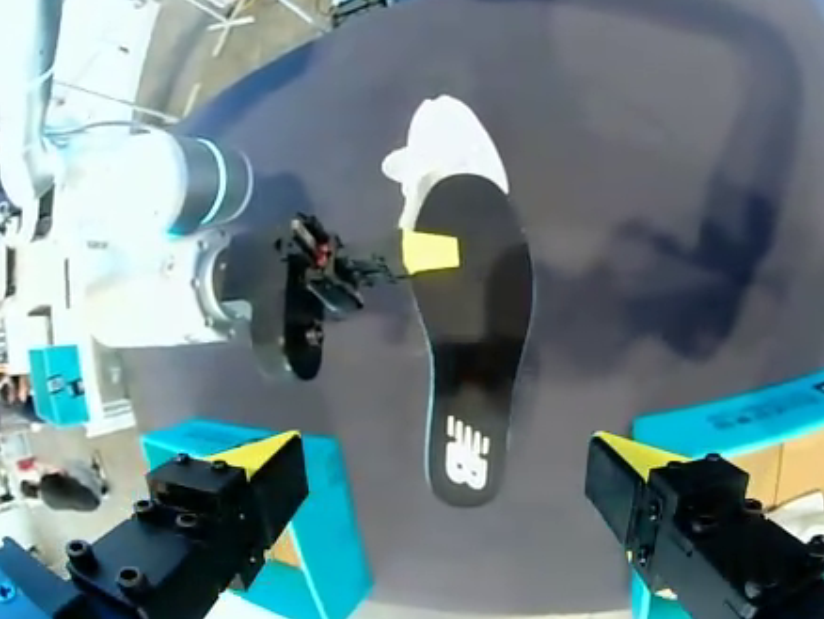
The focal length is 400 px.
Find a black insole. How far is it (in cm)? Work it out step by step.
Location: (475, 307)
Edge pixels: (429, 340), (523, 340)
Size in pixels = 523 - 429 = 94 px
Real size ≈ 6.4 cm
Depth = focal length * real size / size in pixels = 400 * 6.4 / 94 = 27.2 cm
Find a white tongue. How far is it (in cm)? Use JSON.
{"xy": [448, 143], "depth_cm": 40.4}
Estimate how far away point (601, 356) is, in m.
0.436
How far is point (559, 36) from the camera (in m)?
0.443
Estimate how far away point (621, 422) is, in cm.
42.7
